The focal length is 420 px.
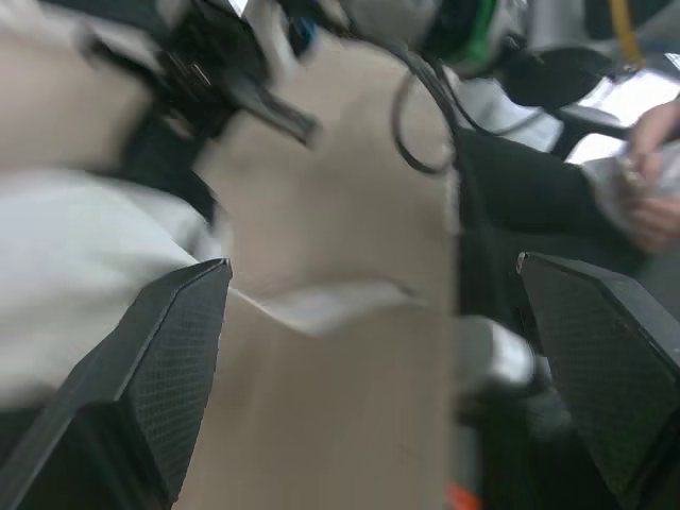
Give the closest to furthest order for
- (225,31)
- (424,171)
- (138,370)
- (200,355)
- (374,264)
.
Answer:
(138,370)
(200,355)
(225,31)
(374,264)
(424,171)

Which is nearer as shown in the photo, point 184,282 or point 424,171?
point 184,282

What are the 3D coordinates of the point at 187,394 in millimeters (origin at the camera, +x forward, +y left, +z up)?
(76, 28, -26)

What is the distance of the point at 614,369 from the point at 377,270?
17.5 centimetres

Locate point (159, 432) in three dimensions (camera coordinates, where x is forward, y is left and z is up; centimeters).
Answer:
(6.5, 2.8, -2.8)

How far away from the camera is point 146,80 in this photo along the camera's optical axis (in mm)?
193

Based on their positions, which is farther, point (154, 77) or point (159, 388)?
point (154, 77)

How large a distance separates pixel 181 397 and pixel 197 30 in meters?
0.16

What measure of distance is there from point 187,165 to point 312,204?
86 mm

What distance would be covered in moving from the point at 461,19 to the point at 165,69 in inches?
7.16

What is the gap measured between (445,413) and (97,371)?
6.50 inches

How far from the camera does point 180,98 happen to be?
19.0 cm

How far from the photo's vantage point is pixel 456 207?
0.31m

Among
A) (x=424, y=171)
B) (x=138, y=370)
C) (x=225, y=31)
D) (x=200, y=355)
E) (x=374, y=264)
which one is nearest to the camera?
(x=138, y=370)

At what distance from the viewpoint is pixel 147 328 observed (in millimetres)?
64

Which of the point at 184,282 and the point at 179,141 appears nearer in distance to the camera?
the point at 184,282

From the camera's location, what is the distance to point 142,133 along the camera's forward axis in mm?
189

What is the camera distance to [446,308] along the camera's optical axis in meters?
0.24

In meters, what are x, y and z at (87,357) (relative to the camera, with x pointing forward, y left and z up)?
(0.060, 0.037, -0.015)

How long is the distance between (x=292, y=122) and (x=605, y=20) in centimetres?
20.8

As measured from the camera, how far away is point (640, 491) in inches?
2.46

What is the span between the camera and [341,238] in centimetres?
25.0

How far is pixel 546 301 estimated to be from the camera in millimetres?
91
